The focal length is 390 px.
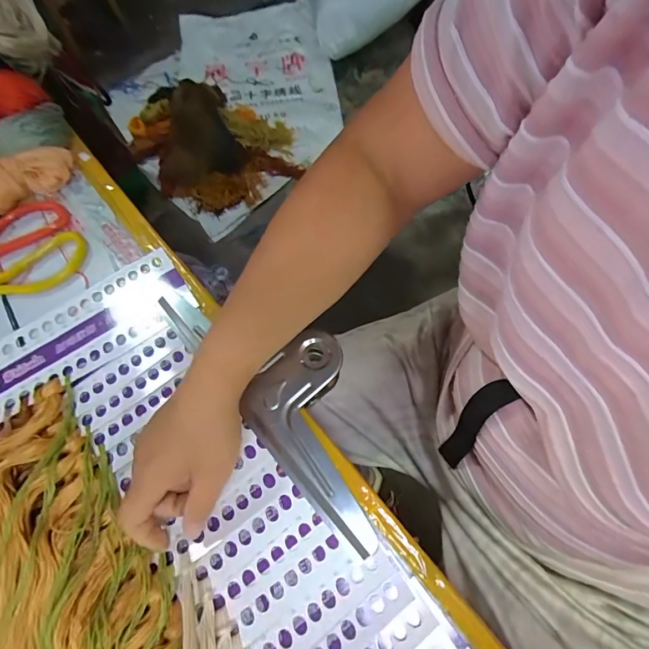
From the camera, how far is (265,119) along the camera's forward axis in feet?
4.158

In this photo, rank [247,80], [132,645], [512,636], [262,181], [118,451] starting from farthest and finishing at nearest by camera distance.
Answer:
[247,80], [262,181], [512,636], [118,451], [132,645]

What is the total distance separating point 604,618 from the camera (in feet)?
1.159

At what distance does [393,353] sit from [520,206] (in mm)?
248

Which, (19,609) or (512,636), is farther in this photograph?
(512,636)

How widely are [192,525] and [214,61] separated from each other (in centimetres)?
152.2

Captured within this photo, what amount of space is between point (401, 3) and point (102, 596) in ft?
5.301

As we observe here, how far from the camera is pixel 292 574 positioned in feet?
0.989

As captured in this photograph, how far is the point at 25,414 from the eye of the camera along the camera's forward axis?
1.119ft

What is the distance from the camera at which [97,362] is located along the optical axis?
369mm

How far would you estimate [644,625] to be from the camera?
348 mm

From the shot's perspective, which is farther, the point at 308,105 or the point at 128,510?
the point at 308,105

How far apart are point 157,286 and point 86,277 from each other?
0.256 ft

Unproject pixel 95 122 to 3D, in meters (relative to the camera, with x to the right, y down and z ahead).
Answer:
(-0.406, -0.359, 0.689)

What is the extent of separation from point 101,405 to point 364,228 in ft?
0.922

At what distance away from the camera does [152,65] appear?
1.364m

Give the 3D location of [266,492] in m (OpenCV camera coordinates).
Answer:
(-0.048, 0.140, 0.324)

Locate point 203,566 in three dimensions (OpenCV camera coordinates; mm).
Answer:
(-95, 190, 305)

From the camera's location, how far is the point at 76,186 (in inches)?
17.57

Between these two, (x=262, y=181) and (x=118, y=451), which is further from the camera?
(x=262, y=181)

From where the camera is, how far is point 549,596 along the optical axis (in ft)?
1.204

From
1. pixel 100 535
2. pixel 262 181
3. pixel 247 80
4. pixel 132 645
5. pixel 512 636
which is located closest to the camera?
pixel 132 645

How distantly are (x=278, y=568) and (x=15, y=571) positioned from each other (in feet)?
0.616
